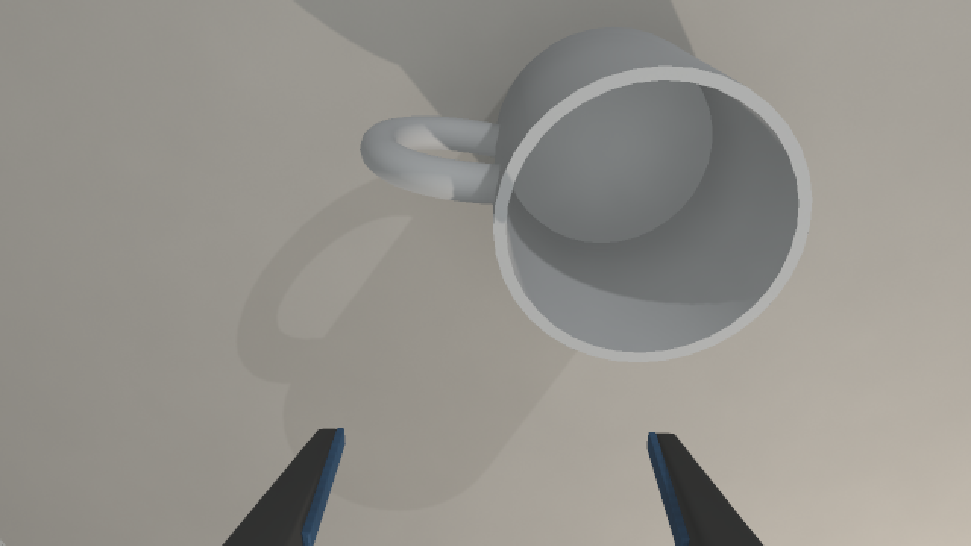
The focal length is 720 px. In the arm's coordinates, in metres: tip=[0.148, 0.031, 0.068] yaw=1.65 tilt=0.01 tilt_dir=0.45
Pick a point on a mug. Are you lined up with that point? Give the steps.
Mug: pixel (622, 193)
Where the gripper would land: (496, 253)
Offset right in the image: about 0.042 m
Offset up in the image: about 0.024 m
Image right, in the arm's axes = (cos(yaw), sin(yaw)) = (cos(1.65), sin(1.65)) = (-0.079, 0.997)
Image up, in the arm's axes = (-sin(yaw), cos(yaw)) = (-0.997, -0.079)
Move = offset right * image right + offset up * image up = 0.042 * (-0.079, 0.997) + 0.024 * (-0.997, -0.079) = (-0.027, 0.040) m
Goal = tip + move = (0.148, 0.031) + (-0.027, 0.040) = (0.121, 0.071) m
Distance to move = sqrt((-0.027)^2 + 0.040^2) = 0.048 m
Lined up (within 0.02 m)? 0.048 >= 0.02, so no
